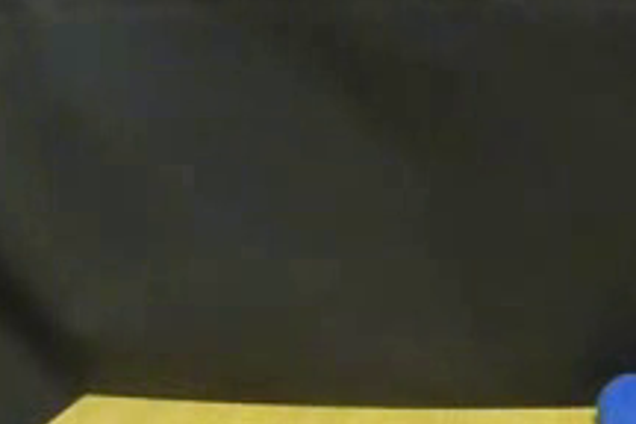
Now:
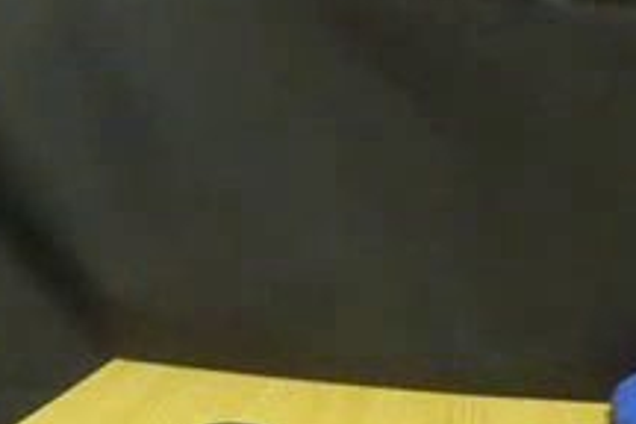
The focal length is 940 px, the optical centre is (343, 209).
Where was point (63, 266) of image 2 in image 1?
[23, 307]
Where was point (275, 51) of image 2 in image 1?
[216, 68]
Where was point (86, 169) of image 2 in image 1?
[37, 202]
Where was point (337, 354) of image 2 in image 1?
[309, 378]
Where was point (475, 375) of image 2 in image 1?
[455, 388]
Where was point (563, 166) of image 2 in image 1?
[526, 167]
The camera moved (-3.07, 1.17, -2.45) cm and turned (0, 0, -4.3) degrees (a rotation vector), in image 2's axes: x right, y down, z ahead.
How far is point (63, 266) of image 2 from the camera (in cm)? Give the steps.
In image 1: (23, 307)
Lens distortion: too large to triangulate
Depth: about 72.2 cm
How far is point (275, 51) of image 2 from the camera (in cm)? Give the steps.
In image 1: (216, 68)
Lens distortion: too large to triangulate
Depth: about 66.9 cm
